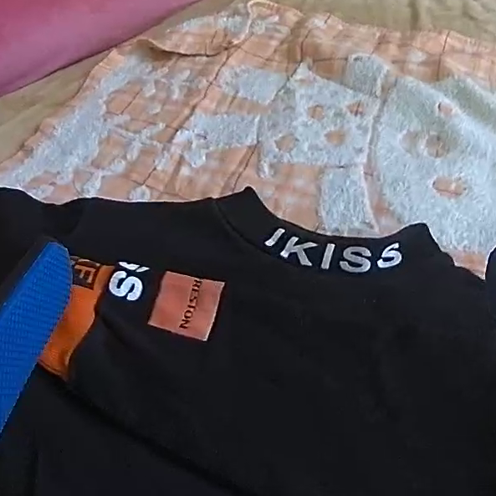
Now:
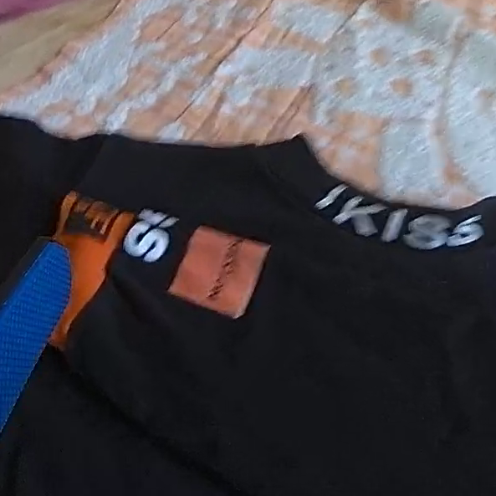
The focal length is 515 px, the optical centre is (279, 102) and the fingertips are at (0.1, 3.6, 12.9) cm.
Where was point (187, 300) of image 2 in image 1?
[163, 330]
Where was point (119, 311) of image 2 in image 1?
[108, 342]
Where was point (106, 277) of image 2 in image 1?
[96, 316]
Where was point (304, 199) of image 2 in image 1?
[253, 241]
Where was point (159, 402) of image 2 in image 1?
[145, 410]
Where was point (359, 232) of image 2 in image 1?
[301, 263]
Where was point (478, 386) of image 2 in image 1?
[407, 381]
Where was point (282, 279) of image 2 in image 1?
[237, 308]
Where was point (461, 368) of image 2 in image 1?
[391, 367]
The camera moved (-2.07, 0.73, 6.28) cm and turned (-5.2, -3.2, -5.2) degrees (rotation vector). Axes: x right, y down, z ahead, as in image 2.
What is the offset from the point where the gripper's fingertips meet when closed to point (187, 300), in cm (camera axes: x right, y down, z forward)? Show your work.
Match in image 1: (163, 330)
Lens distortion: too large to triangulate
Depth by eye ≈ 25.3 cm
Right of the camera ≈ -4.8 cm
Down from the camera ≈ 10.4 cm
From the fingertips = (right, down, depth) − fingertips = (-4.8, 10.4, 25.3) − (0.1, 3.6, 12.9) = (-4.9, 6.8, 12.4) cm
Between the fingers? no
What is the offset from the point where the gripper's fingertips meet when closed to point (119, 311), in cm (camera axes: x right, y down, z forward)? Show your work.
Match in image 1: (108, 342)
Lens distortion: too large to triangulate
Depth by eye ≈ 23.8 cm
Right of the camera ≈ -8.2 cm
Down from the camera ≈ 10.6 cm
From the fingertips = (right, down, depth) − fingertips = (-8.2, 10.6, 23.8) − (0.1, 3.6, 12.9) = (-8.3, 7.0, 10.9) cm
Between the fingers? no
